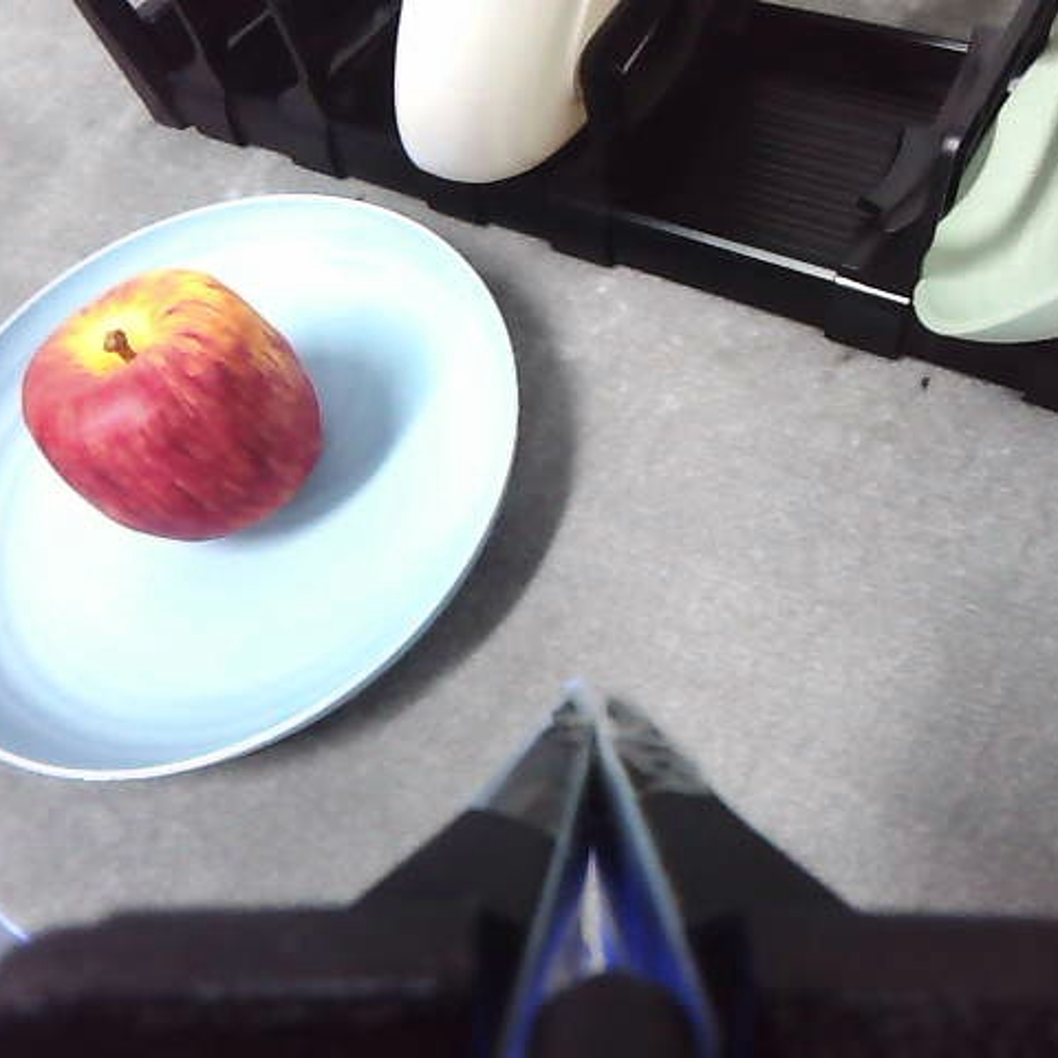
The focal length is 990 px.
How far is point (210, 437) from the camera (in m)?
0.259
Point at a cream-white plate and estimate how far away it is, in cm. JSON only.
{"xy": [492, 76], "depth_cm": 23.9}
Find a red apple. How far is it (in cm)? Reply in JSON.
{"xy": [173, 402], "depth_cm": 25.3}
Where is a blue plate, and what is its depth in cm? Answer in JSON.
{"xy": [404, 422], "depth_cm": 31.8}
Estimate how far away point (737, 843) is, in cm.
9.1
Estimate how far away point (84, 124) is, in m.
0.424
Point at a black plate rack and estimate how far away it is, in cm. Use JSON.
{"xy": [799, 179], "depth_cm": 33.5}
